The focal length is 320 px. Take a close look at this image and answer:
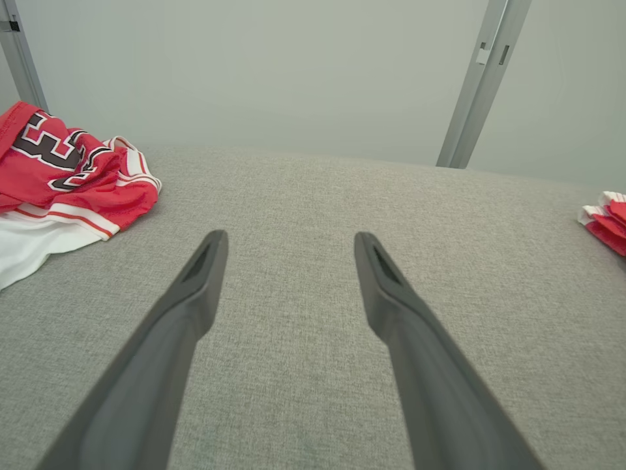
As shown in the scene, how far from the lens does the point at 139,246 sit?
25.5 cm

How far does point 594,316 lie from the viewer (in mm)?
246

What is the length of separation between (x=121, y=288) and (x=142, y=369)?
0.19m

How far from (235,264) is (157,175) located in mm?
188

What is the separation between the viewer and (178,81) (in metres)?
0.67

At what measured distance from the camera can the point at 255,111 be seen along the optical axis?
0.71 m

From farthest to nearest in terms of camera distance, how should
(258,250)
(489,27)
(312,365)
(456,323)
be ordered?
(489,27)
(258,250)
(456,323)
(312,365)

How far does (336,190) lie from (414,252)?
0.12 metres

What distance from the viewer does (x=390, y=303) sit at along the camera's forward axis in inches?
3.30

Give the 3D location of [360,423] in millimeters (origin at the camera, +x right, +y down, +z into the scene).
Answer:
(25, 100, 175)

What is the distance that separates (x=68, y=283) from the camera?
218mm

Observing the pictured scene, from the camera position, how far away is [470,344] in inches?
8.55

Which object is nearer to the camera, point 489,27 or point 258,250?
point 258,250

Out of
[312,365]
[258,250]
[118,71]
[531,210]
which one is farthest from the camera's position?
[118,71]

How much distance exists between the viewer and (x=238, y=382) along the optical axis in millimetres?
182

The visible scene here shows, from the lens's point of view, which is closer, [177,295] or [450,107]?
[177,295]

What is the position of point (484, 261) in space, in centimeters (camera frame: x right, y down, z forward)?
(14.2, 2.2, 28.0)

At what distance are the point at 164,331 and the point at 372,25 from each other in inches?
27.31

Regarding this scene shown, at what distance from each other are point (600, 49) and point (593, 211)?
49.7cm

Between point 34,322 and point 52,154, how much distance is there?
0.561ft

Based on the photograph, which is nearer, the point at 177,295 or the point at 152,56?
the point at 177,295

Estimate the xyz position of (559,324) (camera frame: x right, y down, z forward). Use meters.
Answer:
(0.171, 0.062, 0.237)

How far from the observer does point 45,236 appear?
0.787 feet
